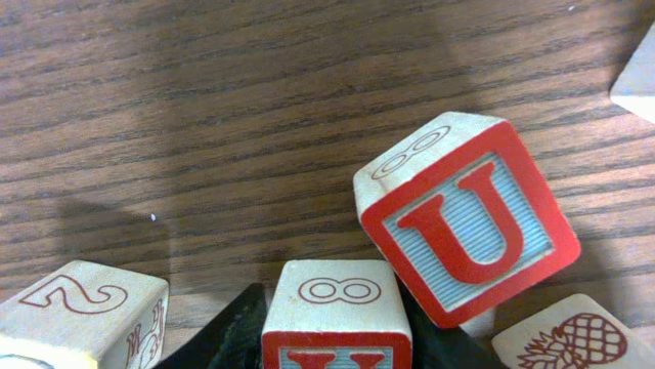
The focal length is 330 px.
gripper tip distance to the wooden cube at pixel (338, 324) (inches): 1
